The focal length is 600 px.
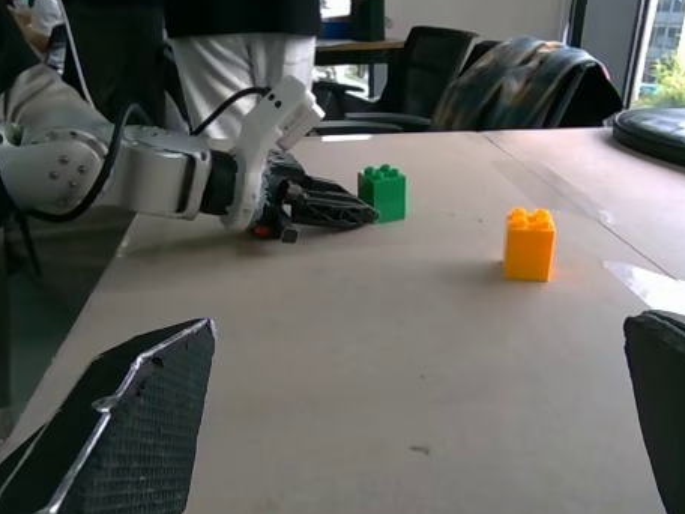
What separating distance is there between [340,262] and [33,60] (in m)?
0.590

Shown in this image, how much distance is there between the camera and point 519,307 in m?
0.363

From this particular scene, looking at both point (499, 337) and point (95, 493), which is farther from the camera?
point (499, 337)

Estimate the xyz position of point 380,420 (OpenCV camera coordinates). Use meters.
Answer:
(0.018, 0.076, 0.273)

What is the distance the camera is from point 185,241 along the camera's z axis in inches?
18.50

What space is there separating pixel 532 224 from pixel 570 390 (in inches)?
5.47

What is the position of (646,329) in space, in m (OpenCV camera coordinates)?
(0.047, 0.011, 0.090)

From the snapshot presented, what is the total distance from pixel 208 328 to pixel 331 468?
16.6 cm

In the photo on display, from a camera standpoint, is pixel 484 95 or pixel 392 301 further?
pixel 484 95

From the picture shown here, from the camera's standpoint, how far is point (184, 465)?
87 millimetres

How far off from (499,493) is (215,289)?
230 mm

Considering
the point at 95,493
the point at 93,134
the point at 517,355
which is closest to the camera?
the point at 95,493

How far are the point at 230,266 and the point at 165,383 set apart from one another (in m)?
0.348

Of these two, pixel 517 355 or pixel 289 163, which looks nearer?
pixel 517 355

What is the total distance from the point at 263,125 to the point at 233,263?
10.2cm

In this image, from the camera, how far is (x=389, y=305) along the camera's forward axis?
0.368 m

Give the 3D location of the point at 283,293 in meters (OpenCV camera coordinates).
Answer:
(-0.038, 0.024, 0.385)

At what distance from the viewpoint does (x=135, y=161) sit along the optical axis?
0.402m

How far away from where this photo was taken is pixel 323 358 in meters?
0.319

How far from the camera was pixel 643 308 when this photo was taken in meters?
0.361

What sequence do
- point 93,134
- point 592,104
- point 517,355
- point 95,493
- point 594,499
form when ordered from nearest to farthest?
point 95,493 → point 594,499 → point 517,355 → point 93,134 → point 592,104

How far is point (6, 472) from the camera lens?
62 millimetres

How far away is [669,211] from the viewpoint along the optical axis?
1.716 ft
